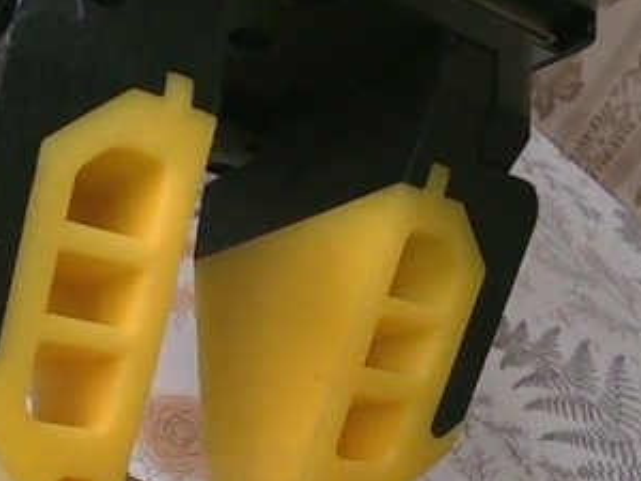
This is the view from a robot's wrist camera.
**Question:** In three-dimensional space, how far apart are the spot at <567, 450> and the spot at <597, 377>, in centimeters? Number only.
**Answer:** 6.5

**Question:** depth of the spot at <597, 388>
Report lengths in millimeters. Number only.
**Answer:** 453

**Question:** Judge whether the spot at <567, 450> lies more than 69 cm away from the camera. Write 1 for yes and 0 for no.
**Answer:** 0

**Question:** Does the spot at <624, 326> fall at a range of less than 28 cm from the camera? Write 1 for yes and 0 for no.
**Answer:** 0

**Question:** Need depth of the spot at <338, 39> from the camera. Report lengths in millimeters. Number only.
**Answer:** 122

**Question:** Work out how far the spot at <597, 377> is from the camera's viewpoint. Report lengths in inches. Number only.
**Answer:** 18.2

